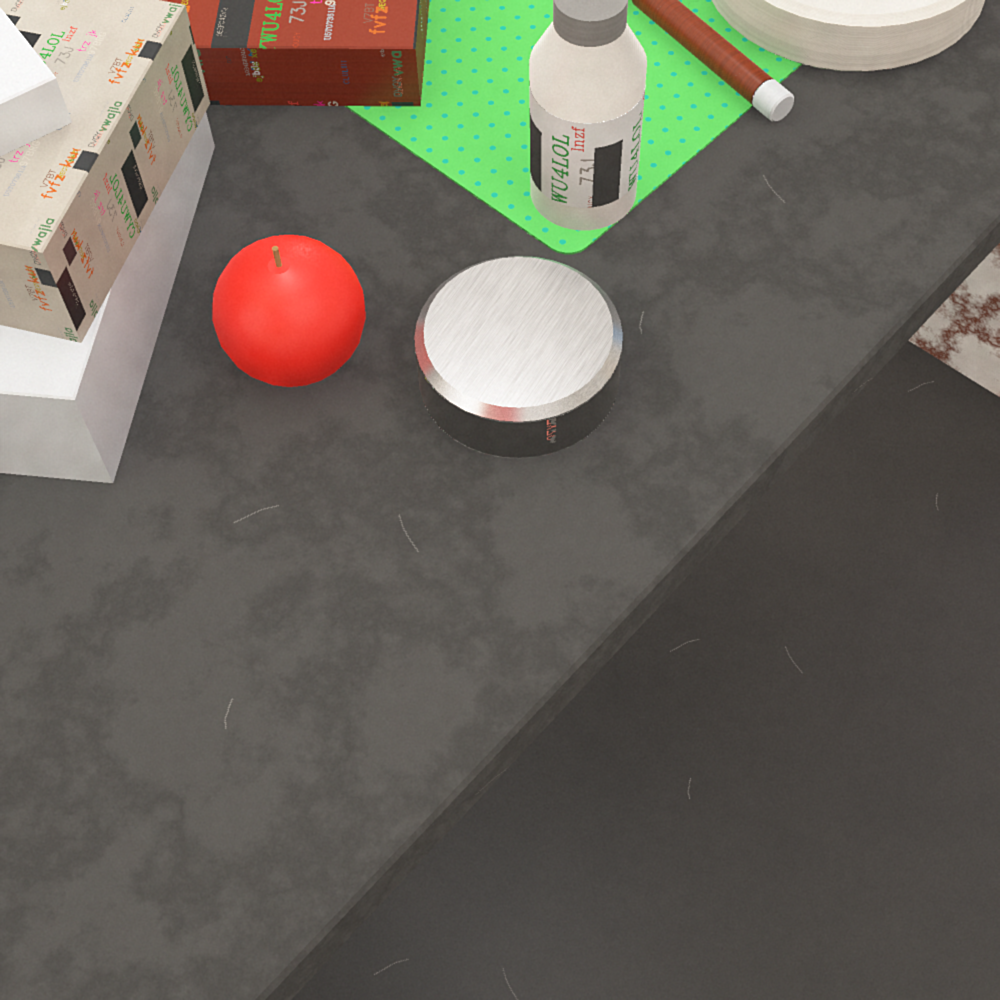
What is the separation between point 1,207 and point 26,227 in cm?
1.5

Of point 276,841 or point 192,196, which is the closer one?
point 276,841

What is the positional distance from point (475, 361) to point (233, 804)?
19.6cm

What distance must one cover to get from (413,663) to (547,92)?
0.241 m

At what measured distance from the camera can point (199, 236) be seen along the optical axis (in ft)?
2.209

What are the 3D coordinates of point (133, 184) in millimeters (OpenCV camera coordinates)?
(-144, -124, 578)

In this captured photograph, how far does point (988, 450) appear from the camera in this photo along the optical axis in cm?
147.9

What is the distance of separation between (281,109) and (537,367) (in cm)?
22.3

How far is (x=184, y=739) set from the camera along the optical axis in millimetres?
545

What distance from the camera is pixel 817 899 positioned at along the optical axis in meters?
1.247

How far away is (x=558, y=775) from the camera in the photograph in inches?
51.56

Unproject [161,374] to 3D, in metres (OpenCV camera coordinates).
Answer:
(-0.146, -0.054, 0.633)

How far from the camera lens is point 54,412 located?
1.845 ft

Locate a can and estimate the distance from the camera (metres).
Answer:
(518, 356), 0.590 metres

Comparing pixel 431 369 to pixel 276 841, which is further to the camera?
pixel 431 369

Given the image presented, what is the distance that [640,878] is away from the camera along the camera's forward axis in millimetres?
1260

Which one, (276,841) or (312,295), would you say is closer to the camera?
(276,841)

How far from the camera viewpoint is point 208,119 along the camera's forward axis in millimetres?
712
